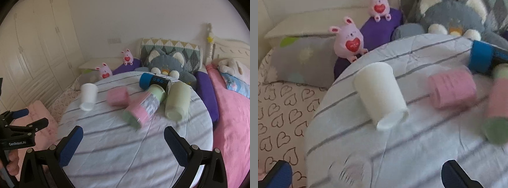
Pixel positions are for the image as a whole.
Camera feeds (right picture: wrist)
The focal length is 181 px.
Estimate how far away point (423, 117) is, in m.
0.280
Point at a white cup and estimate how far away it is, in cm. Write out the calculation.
Pixel: (380, 96)
Endpoints: (367, 65), (396, 124)
Span in the image = sqrt((396 - 367)^2 + (124 - 65)^2) = 66 px
Physical span: about 10.0 cm
Depth = focal length * physical span / span in the image = 181 * 10.0 / 66 = 27.4 cm
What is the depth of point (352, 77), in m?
0.365
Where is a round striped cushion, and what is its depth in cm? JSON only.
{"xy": [399, 166], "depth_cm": 23.7}
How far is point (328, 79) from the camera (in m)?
0.959
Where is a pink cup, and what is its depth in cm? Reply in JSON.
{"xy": [453, 87], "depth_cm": 25.0}
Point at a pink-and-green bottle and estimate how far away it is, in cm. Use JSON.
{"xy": [504, 110], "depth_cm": 19.6}
